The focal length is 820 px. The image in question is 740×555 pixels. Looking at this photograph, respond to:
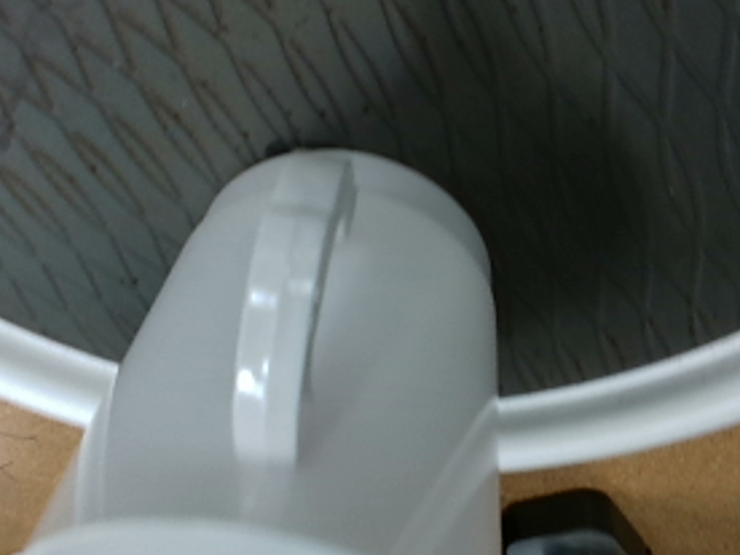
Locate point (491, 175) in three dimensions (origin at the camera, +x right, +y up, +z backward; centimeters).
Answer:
(2.4, 2.0, -15.8)

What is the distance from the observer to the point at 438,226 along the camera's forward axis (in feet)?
0.502

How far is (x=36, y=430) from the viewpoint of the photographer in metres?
0.573

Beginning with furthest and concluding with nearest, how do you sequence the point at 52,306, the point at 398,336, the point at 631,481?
1. the point at 631,481
2. the point at 52,306
3. the point at 398,336

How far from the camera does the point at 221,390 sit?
0.113m

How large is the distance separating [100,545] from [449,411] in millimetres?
53

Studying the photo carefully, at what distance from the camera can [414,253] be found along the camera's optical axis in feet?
0.469

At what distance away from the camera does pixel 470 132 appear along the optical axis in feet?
0.499

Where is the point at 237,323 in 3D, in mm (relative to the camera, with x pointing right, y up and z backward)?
(-20, -7, -124)

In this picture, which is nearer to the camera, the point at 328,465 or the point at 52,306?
the point at 328,465

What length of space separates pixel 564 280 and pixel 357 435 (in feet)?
0.260

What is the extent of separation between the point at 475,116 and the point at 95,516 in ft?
0.303

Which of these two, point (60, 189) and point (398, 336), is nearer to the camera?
point (398, 336)

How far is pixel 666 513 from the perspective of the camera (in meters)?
0.564

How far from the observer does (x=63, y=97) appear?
0.523 ft

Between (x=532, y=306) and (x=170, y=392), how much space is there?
9.1 centimetres

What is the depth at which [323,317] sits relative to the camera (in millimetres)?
122

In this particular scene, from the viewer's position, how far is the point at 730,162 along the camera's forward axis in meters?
0.148

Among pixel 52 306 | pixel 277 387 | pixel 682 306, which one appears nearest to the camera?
pixel 277 387

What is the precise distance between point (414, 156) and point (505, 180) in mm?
18

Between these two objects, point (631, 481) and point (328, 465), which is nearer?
point (328, 465)

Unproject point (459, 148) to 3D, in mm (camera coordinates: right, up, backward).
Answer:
(17, 24, -155)

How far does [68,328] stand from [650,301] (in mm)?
137
